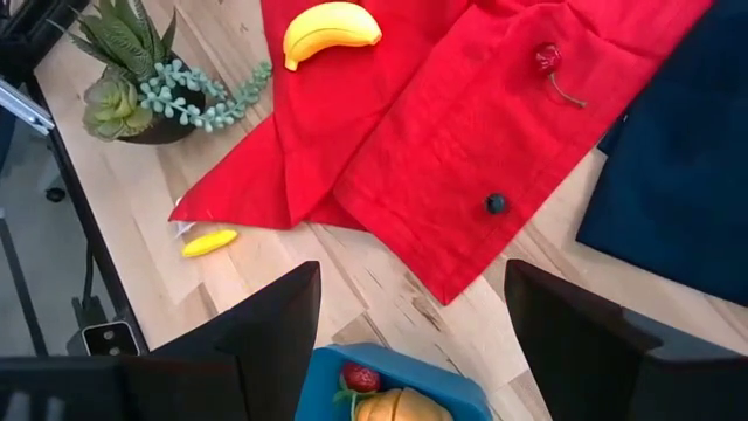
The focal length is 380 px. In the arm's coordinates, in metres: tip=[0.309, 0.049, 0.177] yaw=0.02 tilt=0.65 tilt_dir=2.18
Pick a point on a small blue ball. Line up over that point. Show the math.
Small blue ball: pixel (497, 204)
Spot straight below the gripper: (494, 274)
Error right in the picture ≈ 0.006 m
Error up in the picture ≈ 0.050 m
Picture right, in the arm's axes = (cos(yaw), sin(yaw)) = (cos(0.02), sin(0.02)) = (1.000, 0.020)
Picture up, in the arm's axes = (-sin(yaw), cos(yaw)) = (-0.020, 1.000)
Move = error right × picture right + error up × picture up = 0.006 × (1.000, 0.020) + 0.050 × (-0.020, 1.000) = (0.005, 0.050) m
Target = tip + move = (0.309, 0.049) + (0.005, 0.050) = (0.314, 0.099) m
Distance to move = √(0.005² + 0.050²) = 0.050 m
Lined up before the move (within 0.02 m)? 0.050 ≥ 0.02, so no
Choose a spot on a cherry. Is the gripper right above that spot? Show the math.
Cherry: pixel (549, 59)
Spot straight below the gripper: (494, 274)
Error right in the picture ≈ 0.048 m
Error up in the picture ≈ 0.151 m
Picture right, in the arm's axes = (cos(yaw), sin(yaw)) = (cos(0.02), sin(0.02)) = (1.000, 0.020)
Picture up, in the arm's axes = (-sin(yaw), cos(yaw)) = (-0.020, 1.000)
Move = error right × picture right + error up × picture up = 0.048 × (1.000, 0.020) + 0.151 × (-0.020, 1.000) = (0.045, 0.152) m
Target = tip + move = (0.309, 0.049) + (0.045, 0.152) = (0.354, 0.201) m
Distance to move = √(0.045² + 0.152²) = 0.159 m
Lined up (within 0.02 m)? 0.159 ≥ 0.02, so no
